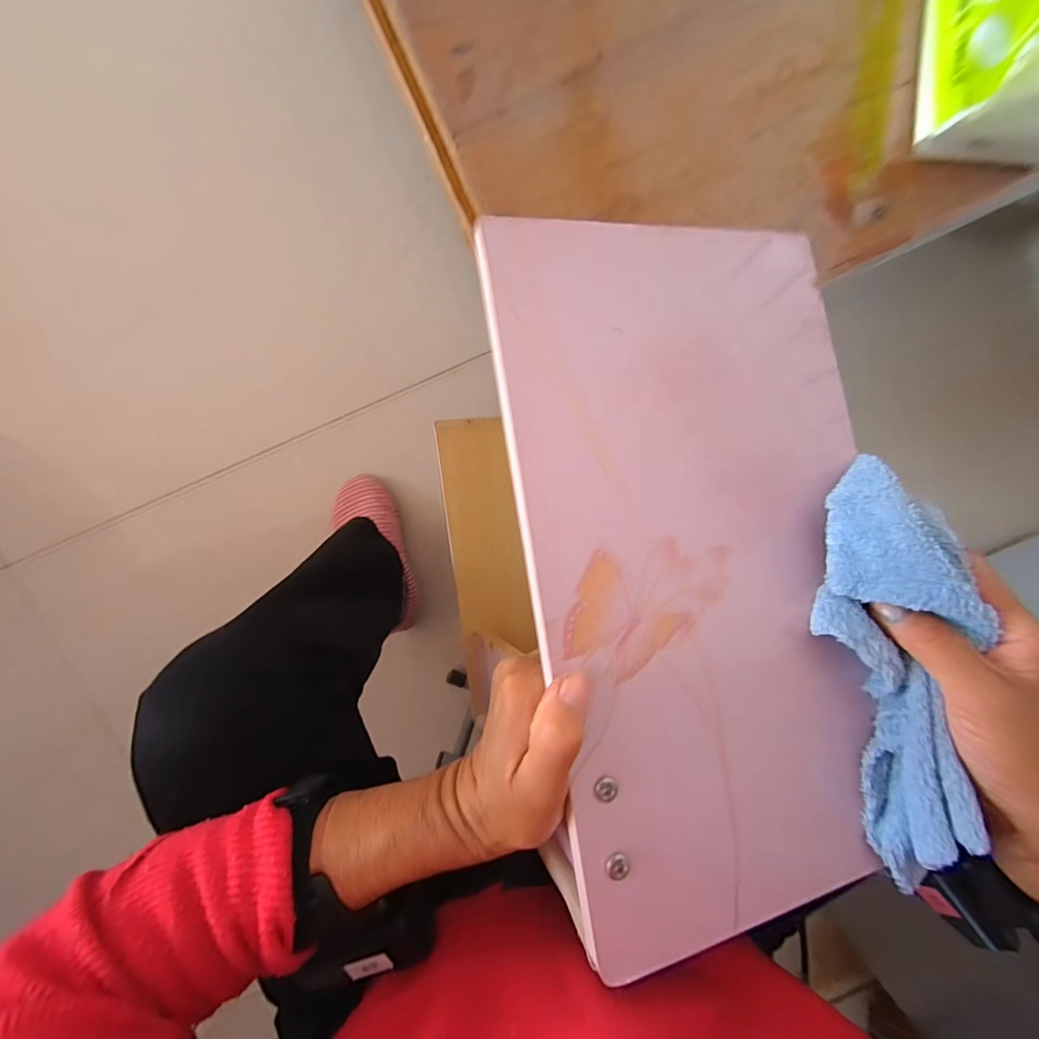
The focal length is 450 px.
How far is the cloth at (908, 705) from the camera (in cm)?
21.7
